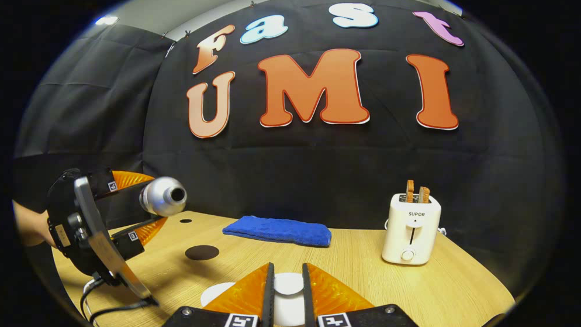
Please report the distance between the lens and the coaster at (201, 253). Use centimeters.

~40.4 centimeters

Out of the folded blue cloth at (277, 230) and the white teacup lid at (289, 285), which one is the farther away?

The folded blue cloth

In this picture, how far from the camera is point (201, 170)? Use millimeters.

~769 millimeters

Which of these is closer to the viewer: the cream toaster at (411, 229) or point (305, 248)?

The cream toaster at (411, 229)

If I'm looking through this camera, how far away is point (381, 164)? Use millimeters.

~515 millimeters

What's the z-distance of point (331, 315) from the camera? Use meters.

~0.059 meters

